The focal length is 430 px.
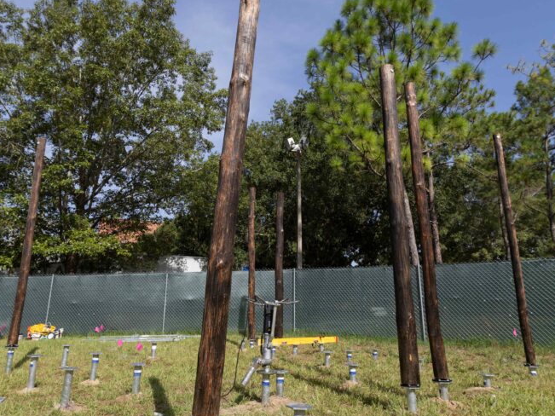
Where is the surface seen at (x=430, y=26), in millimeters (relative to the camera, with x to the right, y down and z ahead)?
(4578, -5455, 12711)

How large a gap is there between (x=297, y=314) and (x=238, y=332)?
72.2 inches

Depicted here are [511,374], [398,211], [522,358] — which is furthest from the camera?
[522,358]

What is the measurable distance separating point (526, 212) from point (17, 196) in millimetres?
21901

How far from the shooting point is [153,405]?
15.8 feet

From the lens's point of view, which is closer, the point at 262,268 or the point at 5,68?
the point at 5,68

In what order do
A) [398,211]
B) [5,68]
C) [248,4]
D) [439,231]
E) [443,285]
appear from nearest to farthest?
[248,4] → [398,211] → [443,285] → [5,68] → [439,231]

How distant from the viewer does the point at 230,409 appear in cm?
461

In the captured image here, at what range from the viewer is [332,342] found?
32.2ft

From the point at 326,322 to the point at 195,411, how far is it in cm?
865

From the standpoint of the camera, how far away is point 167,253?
20141mm

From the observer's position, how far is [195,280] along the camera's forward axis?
12.7 m

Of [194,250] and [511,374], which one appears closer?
[511,374]

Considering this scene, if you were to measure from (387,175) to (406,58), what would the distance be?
9068 millimetres

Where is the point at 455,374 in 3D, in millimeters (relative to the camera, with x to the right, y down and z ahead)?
(2661, 2485, 6332)

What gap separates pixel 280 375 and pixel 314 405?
1.99 feet

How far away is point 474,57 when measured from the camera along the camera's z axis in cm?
1260

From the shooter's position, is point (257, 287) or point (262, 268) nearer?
point (257, 287)

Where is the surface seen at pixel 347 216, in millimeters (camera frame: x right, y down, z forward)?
(3805, 436, 23058)

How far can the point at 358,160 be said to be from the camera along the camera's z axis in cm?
1251

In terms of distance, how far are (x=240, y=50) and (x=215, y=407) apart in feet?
9.49

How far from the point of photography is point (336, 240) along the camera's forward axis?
2297cm

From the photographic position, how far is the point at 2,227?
14.9 metres
